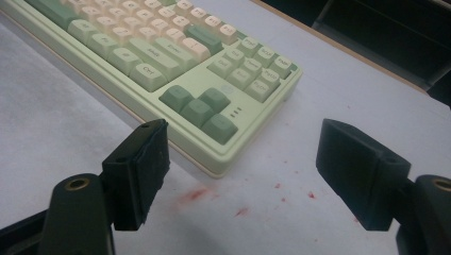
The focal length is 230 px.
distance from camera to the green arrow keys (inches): 6
